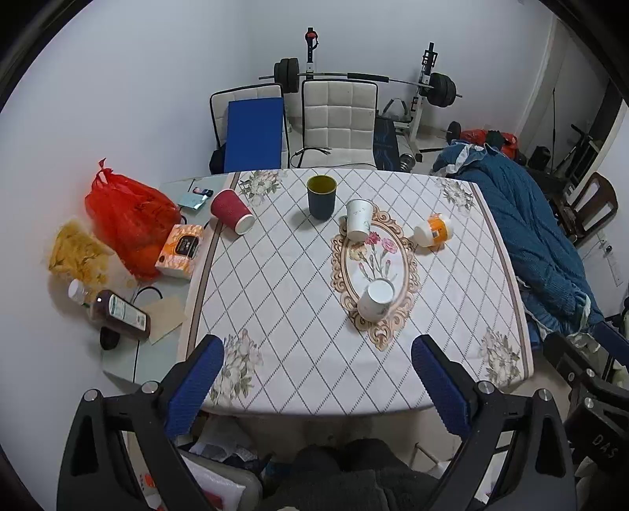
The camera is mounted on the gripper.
Operator: For this image, determine the depth of the point at column 238, row 392. (in m) Roughly is fine. Digits only.
Robot: 0.43
Operator: So how far away from us is the point at column 160, row 366 in this picture (m)? Roughly is fine. Digits only.
Robot: 0.45
Operator: Compute the norm of the vector from the point at column 382, row 366 to the point at column 238, row 392. (in m) Roughly is fine. Digits only.
Robot: 0.30
